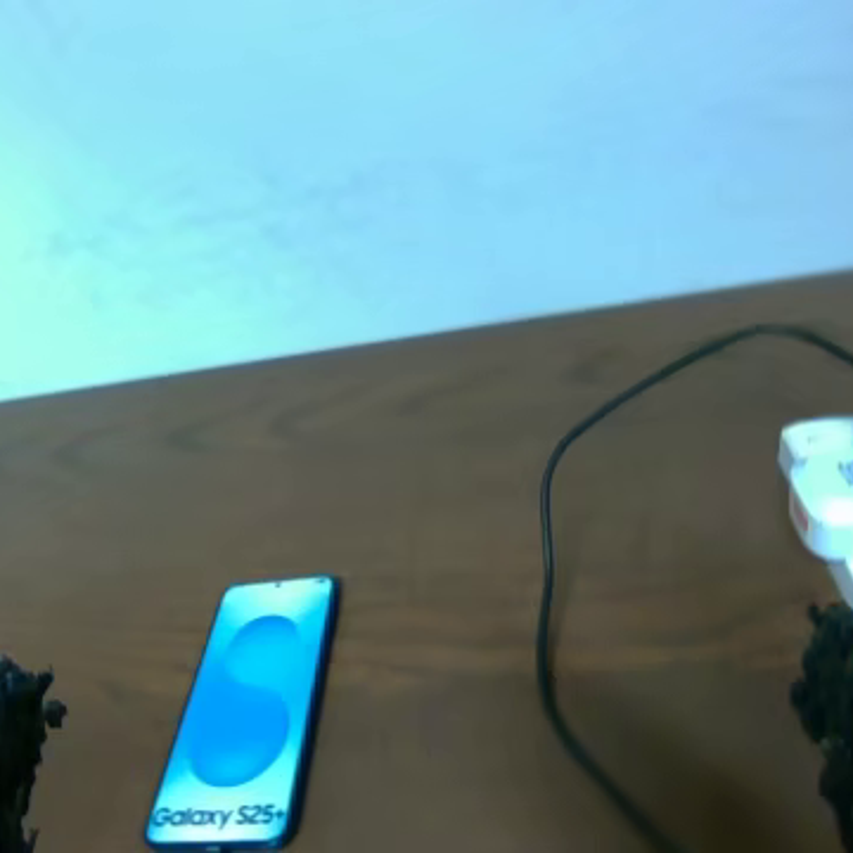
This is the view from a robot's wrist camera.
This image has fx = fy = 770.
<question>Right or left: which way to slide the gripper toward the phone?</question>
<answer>My answer: left.</answer>
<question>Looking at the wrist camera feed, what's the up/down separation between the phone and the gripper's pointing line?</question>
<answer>Should be 0.235 m down.</answer>
